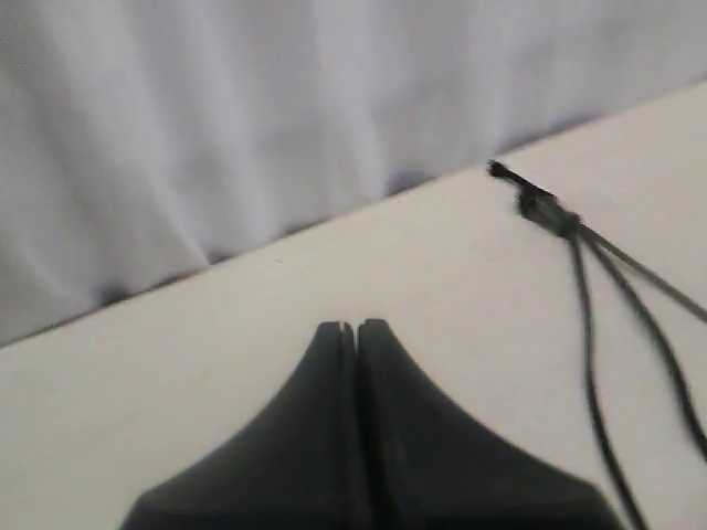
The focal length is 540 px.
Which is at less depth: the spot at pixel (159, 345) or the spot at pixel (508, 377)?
The spot at pixel (508, 377) is nearer.
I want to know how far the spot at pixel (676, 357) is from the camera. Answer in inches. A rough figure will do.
Estimated at 16 in.
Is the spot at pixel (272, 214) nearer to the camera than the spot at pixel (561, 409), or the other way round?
Going with the spot at pixel (561, 409).
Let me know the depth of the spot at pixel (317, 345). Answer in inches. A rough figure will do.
The camera is 4 in from the spot at pixel (317, 345).
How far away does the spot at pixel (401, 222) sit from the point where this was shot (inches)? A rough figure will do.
Depth: 22 in.
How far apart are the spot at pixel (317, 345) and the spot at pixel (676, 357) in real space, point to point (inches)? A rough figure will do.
I'd say 15 in.
